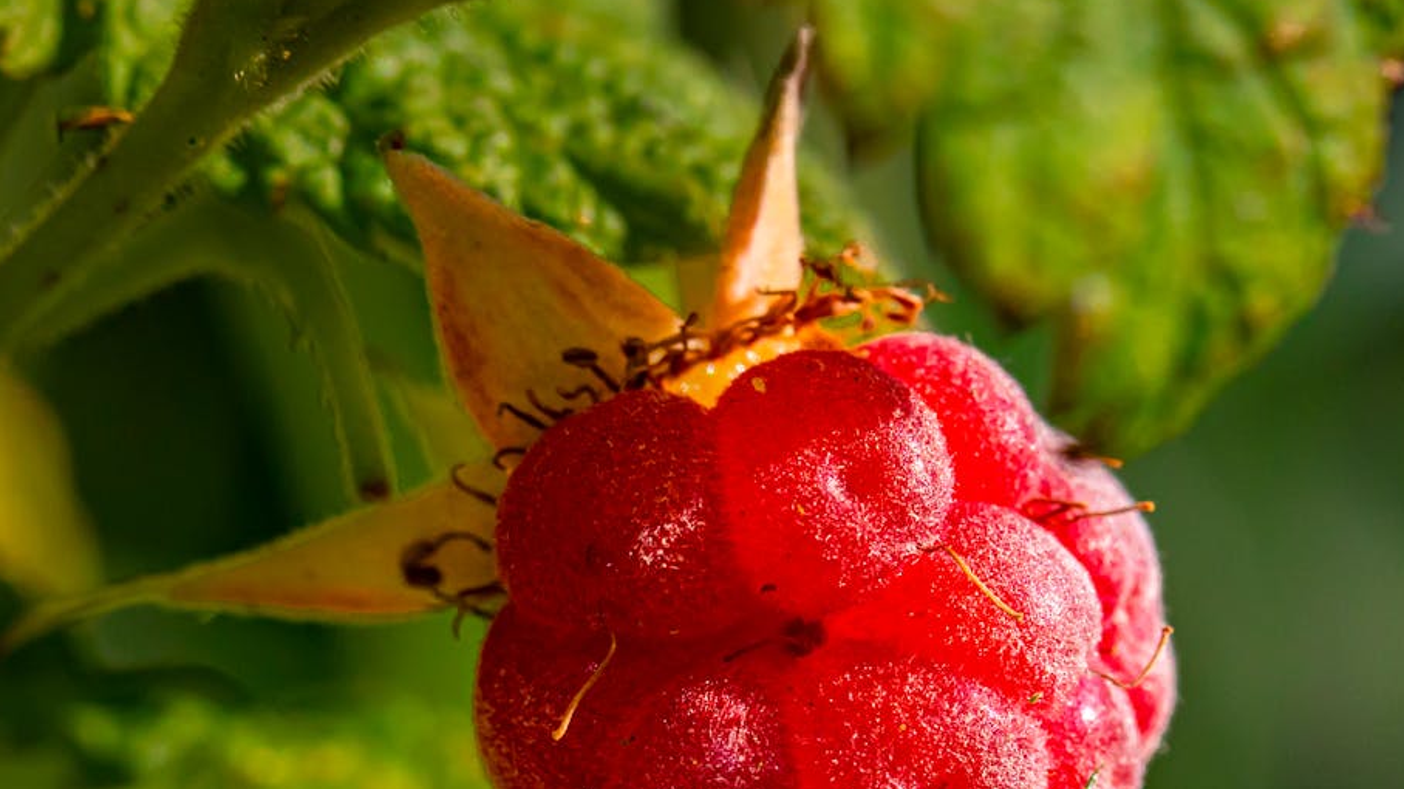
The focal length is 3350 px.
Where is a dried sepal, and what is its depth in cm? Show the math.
Position in the image: (325, 568)
Edge pixels: (8, 636), (490, 545)
Apparent span = sqrt((490 - 8)^2 + (636 - 545)^2) = 491 px
Physical span: about 1.2 cm
Distance = focal length * physical span / apparent span = 3350 * 1.2 / 491 = 8.2 cm
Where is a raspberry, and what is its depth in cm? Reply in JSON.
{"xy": [834, 678], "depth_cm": 7.3}
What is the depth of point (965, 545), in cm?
7.4
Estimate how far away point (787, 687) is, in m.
0.07
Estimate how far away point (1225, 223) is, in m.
0.08
